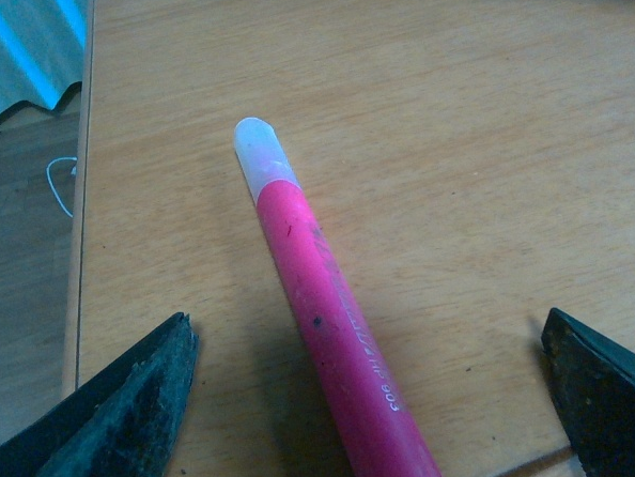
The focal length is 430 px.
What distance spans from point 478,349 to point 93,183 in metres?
0.15

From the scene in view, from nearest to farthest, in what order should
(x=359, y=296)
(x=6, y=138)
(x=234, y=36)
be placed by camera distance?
(x=359, y=296) → (x=234, y=36) → (x=6, y=138)

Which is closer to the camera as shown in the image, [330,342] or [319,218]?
[330,342]

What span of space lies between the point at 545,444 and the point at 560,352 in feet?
0.07

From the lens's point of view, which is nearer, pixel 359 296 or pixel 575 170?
pixel 359 296

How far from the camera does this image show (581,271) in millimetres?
118

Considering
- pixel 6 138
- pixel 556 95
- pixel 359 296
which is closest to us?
pixel 359 296

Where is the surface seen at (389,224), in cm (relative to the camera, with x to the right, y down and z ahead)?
(2.3, -0.4, 13.3)

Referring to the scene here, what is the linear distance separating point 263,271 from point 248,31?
0.17 meters

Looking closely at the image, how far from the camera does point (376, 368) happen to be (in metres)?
0.09

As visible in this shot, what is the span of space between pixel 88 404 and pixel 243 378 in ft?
0.14

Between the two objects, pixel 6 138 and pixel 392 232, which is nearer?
pixel 392 232

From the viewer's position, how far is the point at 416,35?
0.21m

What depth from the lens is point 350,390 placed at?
8.7 cm

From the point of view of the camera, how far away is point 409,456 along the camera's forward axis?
7.9 cm

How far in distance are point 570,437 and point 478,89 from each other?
5.42 inches

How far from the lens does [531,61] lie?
18.8 centimetres

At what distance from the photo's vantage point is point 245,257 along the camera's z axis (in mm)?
132

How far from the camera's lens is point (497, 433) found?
0.09 meters

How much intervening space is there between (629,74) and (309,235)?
0.519 feet

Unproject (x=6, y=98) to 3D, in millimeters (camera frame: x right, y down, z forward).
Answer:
(-808, -363, 1115)

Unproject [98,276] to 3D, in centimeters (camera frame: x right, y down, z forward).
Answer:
(-6.8, 1.2, 13.2)

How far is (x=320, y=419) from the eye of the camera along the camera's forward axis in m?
0.10
